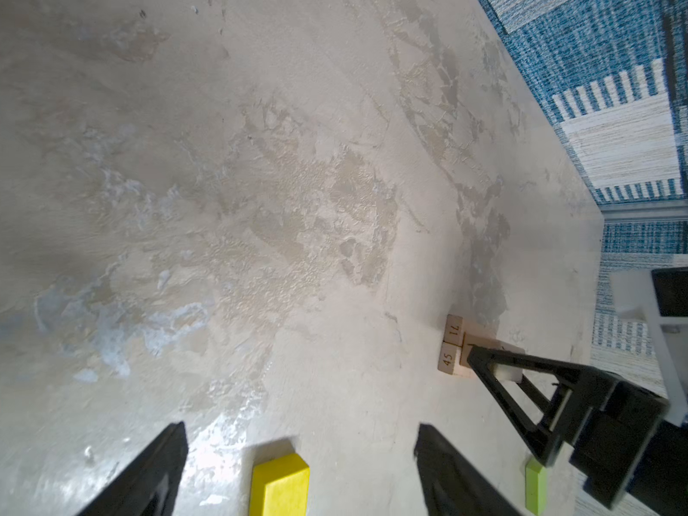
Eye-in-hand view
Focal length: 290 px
[INFO] which farther pixel [262, 176] vs the lime bar at [536, 487]: the lime bar at [536, 487]
[INFO] the lime bar at [536, 487] to pixel [262, 176] dist: 0.535 metres
[INFO] pixel [180, 306] distance from lens: 0.130 metres
